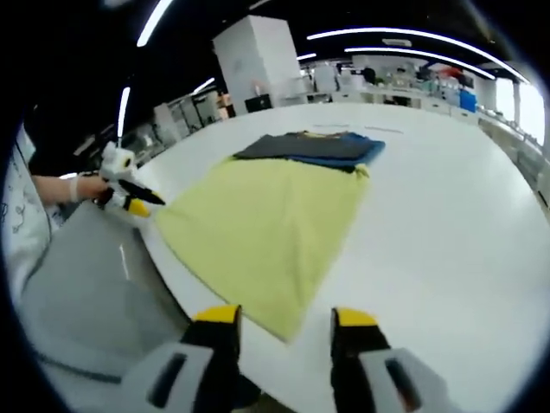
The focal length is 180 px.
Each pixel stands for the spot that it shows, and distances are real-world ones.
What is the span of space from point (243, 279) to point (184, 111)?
652.4 cm

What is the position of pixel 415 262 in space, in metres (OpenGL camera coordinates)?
(0.129, -0.049, -0.124)

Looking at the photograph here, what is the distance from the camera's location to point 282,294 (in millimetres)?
148

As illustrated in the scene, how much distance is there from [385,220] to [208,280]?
0.691 feet

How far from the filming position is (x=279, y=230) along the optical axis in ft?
0.684

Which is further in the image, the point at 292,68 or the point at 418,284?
the point at 292,68

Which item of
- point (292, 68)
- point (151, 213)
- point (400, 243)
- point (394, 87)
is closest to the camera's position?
point (400, 243)

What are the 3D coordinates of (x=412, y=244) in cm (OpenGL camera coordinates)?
(13.4, -3.5, -13.8)

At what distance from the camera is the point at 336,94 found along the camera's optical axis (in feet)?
6.614

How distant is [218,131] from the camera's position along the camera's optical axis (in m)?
1.019

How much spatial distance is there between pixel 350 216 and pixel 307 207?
0.183 feet

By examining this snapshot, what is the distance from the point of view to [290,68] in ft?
8.158

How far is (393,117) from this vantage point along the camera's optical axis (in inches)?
19.75

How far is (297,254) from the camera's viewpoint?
0.575 feet

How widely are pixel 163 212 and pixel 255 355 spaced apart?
0.372 metres

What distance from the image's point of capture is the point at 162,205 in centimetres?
39.3

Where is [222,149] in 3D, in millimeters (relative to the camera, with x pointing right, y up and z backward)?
(-181, 199, -589)

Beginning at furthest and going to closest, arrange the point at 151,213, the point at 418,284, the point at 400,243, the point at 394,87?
1. the point at 394,87
2. the point at 151,213
3. the point at 400,243
4. the point at 418,284

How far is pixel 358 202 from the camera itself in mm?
205

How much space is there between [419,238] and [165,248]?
14.08 inches

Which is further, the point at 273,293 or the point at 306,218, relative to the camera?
the point at 306,218

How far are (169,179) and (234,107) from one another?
10.057ft

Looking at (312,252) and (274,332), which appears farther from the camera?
(312,252)
